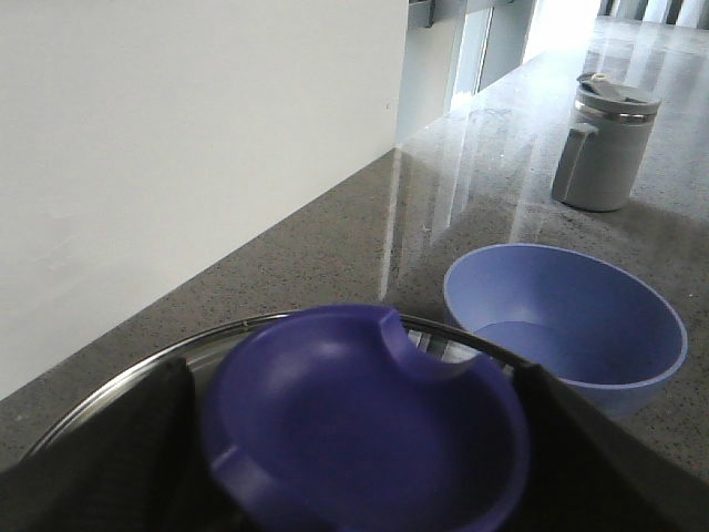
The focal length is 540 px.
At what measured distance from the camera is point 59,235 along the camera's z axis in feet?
1.115

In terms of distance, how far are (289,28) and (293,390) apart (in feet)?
1.416

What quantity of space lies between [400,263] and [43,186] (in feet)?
0.962

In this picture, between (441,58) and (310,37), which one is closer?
(310,37)

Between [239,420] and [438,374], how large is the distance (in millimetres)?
39

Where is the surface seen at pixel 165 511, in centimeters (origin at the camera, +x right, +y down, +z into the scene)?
(-3.4, 4.8, 9.9)

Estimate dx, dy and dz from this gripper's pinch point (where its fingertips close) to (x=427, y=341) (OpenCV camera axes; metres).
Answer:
(0.029, 0.005, 0.099)

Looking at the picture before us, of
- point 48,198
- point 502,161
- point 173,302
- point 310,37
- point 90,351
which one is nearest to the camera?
point 48,198

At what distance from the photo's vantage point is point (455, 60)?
5.460 ft

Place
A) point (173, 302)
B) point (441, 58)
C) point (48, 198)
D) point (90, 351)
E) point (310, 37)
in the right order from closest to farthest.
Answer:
1. point (48, 198)
2. point (90, 351)
3. point (173, 302)
4. point (310, 37)
5. point (441, 58)

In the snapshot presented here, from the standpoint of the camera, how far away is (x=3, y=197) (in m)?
0.302

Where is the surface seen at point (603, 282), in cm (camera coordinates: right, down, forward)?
(18.2, 2.8, 40.3)

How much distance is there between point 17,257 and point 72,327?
0.069 m

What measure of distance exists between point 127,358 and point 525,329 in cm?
28.8

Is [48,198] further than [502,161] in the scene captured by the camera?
No

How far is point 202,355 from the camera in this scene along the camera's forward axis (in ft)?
0.597

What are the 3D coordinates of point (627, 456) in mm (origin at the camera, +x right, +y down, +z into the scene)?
(39, 31, 79)

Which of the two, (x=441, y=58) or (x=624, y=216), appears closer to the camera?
(x=624, y=216)

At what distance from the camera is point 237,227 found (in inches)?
19.67

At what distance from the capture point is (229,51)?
1.382 feet

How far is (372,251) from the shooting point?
1.705 feet

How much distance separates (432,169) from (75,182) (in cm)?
45.5

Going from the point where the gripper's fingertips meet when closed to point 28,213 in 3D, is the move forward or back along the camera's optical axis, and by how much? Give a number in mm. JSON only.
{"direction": "forward", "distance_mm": 201}

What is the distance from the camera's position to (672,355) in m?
0.326

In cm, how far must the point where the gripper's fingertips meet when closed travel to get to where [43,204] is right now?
28.2

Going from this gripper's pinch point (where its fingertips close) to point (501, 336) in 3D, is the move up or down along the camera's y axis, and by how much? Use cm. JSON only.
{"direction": "down", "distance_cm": 3.6}

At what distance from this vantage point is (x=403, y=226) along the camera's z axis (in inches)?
22.19
